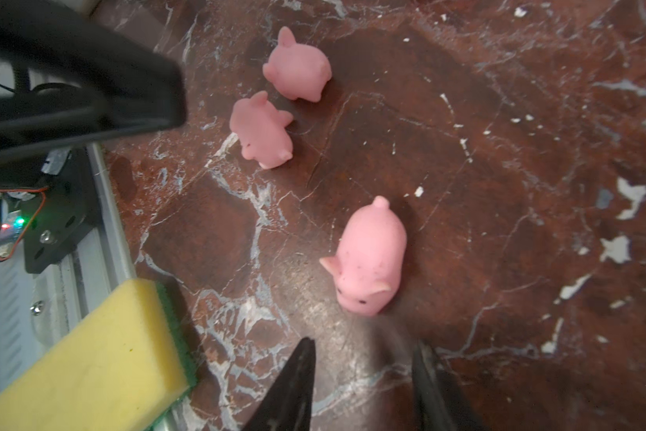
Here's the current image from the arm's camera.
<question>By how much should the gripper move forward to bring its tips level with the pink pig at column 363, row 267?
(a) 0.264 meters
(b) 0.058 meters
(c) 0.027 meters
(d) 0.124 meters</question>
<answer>c</answer>
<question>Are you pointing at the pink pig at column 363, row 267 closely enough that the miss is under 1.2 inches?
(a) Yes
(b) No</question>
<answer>a</answer>
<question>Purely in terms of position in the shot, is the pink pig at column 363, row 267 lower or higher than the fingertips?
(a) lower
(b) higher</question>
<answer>b</answer>
